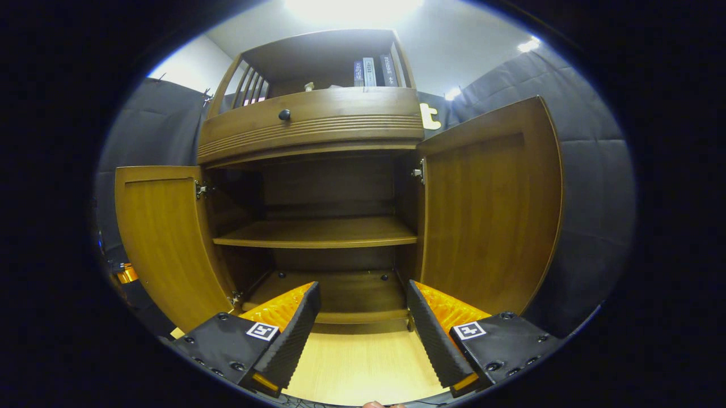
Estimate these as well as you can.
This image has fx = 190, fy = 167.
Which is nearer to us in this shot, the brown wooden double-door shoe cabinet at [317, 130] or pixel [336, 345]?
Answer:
brown wooden double-door shoe cabinet at [317, 130]
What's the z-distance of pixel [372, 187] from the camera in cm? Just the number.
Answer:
68
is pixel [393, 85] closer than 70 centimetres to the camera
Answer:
Yep
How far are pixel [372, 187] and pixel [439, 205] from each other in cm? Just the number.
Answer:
40
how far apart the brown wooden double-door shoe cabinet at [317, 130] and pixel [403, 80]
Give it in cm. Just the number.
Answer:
34
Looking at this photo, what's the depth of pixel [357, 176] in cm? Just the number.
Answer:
67
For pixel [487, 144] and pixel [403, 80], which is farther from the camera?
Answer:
pixel [403, 80]
